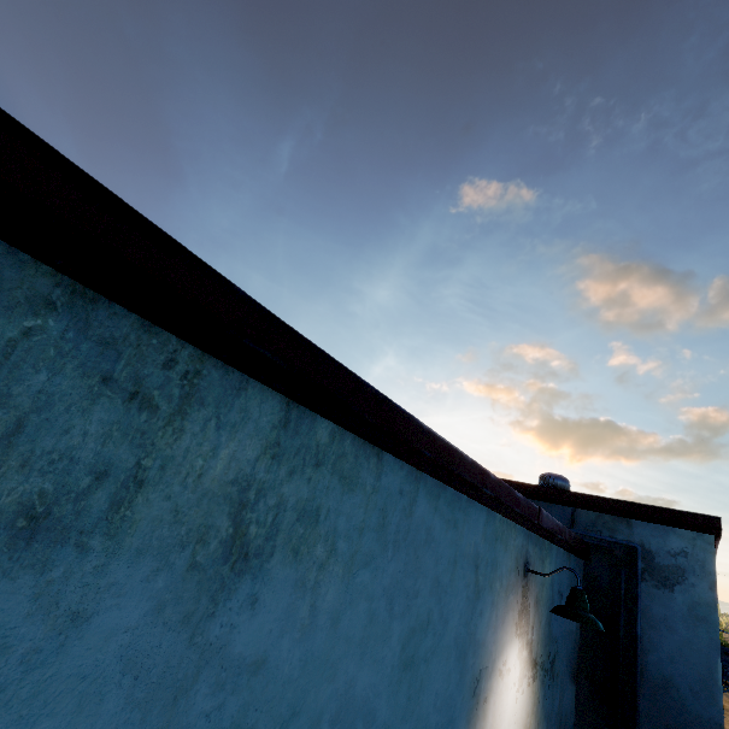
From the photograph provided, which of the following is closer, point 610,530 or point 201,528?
point 201,528

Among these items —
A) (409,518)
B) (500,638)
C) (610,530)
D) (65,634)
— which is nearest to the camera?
(65,634)

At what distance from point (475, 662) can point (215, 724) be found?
8.26 ft

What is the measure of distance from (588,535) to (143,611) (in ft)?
23.1

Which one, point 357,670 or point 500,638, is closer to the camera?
point 357,670

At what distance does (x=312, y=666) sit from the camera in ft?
6.05

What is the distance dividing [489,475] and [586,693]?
499cm

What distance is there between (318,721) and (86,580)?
4.66 ft

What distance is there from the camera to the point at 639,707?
5242 mm

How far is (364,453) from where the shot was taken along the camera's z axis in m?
2.17

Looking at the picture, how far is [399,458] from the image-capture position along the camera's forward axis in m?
2.40

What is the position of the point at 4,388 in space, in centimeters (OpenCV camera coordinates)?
(-97, 7, 102)

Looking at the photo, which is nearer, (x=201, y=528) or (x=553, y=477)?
(x=201, y=528)

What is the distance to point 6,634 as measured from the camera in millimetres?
1019

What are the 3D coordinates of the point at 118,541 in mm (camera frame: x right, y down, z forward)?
(-787, 569, 1226)

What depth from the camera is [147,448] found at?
1.30 meters

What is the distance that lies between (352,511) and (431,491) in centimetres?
85

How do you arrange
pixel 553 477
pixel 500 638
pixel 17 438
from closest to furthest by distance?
1. pixel 17 438
2. pixel 500 638
3. pixel 553 477

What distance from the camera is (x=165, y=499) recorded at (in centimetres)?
134

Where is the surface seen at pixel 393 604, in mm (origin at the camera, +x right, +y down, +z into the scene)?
(173, 1456, 2347)

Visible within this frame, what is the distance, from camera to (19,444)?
3.43 feet

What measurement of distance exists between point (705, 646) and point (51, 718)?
7.36m

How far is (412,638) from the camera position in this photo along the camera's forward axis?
2500 mm
